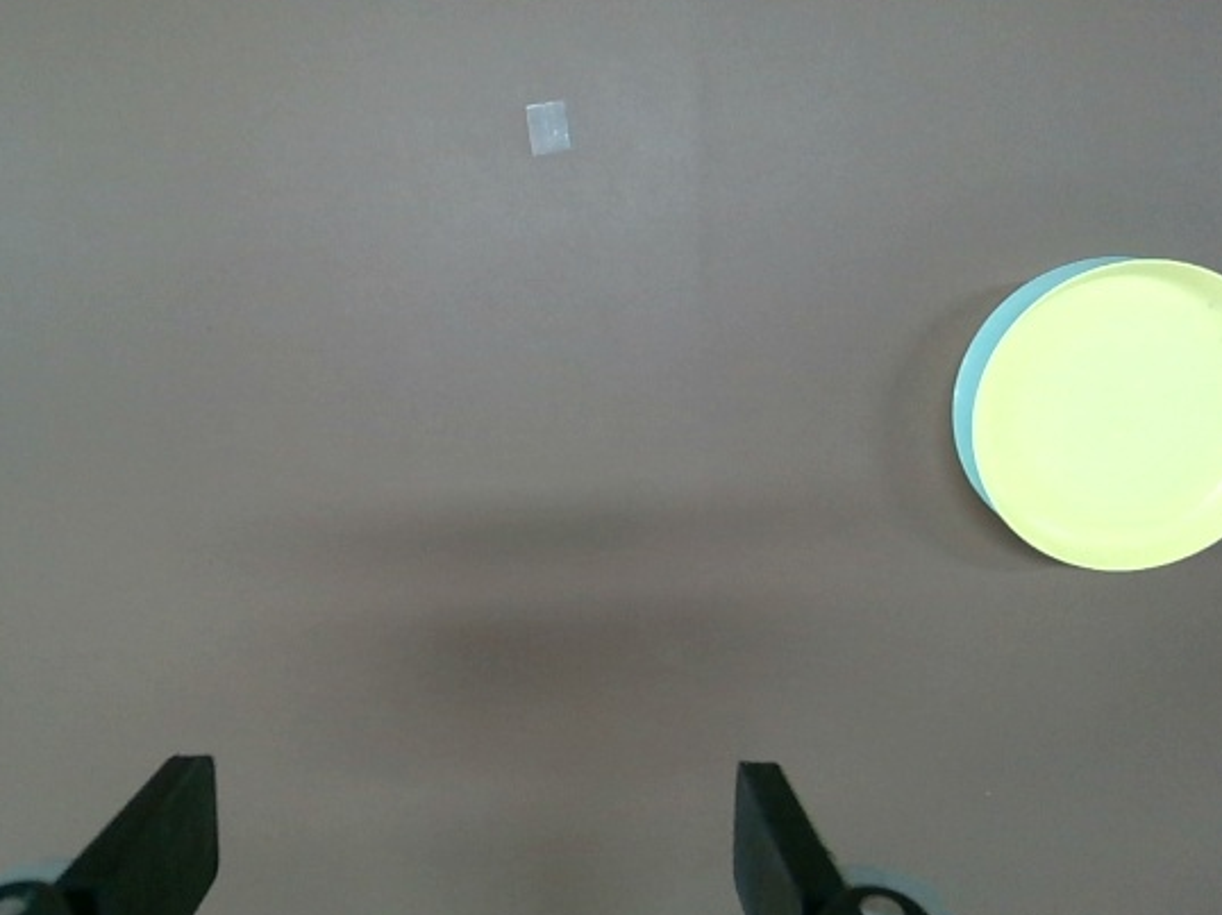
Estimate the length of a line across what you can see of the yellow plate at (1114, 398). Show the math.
Physical size ≈ 18.6 cm
Edges: (1112, 266), (1112, 568)
Size in pixels = 568 − 266 = 302 px
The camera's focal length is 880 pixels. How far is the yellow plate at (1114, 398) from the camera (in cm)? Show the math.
Distance from the camera = focal length × physical size ÷ size in pixels = 880 × 18.6 ÷ 302 = 54.2 cm
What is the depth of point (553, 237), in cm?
54.7
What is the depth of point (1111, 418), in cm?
53.9
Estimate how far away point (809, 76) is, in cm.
52.4
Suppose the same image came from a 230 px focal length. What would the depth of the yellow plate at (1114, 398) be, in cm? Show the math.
Distance from the camera = focal length × physical size ÷ size in pixels = 230 × 18.6 ÷ 302 = 14.2 cm
